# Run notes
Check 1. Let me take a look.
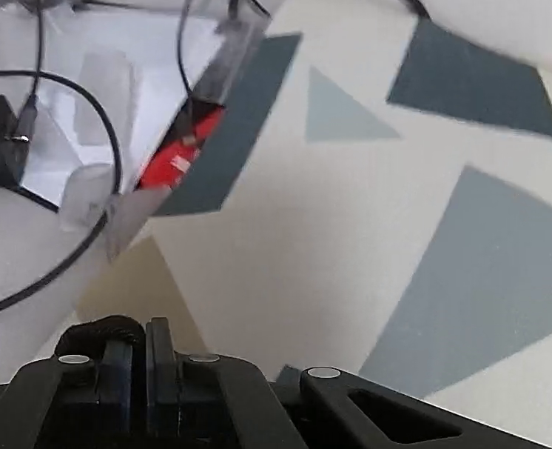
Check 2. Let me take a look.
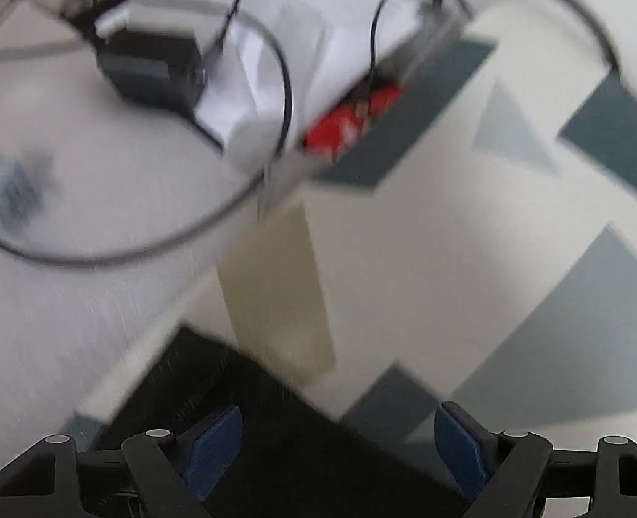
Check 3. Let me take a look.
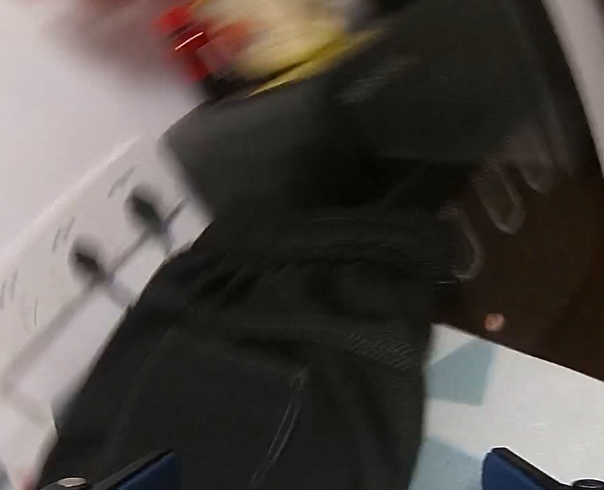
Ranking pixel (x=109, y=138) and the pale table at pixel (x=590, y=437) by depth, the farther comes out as pixel (x=109, y=138).
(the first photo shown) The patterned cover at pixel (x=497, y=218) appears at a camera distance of 26 cm.
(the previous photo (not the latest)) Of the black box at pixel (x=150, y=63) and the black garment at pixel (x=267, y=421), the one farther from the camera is the black box.
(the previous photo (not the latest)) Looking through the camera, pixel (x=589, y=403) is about 18 cm away.
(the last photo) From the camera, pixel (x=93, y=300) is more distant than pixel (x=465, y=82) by 19 cm.
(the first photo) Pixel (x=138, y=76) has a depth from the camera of 34 cm.
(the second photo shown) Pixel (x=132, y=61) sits 24 cm from the camera.
